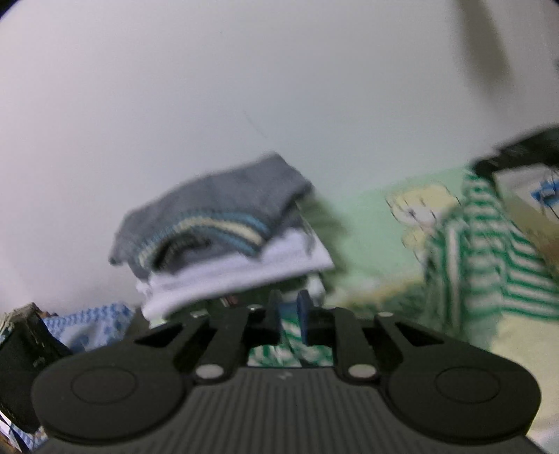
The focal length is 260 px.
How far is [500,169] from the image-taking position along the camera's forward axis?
19.0 cm

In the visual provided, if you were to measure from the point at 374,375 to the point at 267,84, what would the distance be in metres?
0.431

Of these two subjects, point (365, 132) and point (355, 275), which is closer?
point (355, 275)

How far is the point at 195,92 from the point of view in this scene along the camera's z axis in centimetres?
36.2

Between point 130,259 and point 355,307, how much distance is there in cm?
28.3

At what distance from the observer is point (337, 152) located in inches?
18.36

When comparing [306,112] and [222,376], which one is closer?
[222,376]

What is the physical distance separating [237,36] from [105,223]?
17.55 inches

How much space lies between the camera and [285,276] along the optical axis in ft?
0.880

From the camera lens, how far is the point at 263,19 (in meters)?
0.312

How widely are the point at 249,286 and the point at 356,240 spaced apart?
22.4 cm

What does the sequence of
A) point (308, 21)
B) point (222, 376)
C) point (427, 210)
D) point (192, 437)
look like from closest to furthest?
point (192, 437), point (222, 376), point (308, 21), point (427, 210)

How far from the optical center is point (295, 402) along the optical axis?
0.161ft

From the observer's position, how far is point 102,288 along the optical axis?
0.530 m

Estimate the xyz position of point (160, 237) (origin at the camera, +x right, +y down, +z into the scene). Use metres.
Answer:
(-0.134, 0.006, 0.245)

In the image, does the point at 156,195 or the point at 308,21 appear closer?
the point at 308,21

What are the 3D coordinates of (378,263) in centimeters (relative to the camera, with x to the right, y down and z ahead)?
(13.2, 4.8, 36.8)

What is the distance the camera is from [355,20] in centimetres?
32.7

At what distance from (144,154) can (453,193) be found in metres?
0.593

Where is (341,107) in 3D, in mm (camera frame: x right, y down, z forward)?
(93, -223, 420)

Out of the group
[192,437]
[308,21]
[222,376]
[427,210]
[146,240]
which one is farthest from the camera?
[427,210]

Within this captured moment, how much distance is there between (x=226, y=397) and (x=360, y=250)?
1.231ft

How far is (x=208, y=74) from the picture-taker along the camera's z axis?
35.0cm
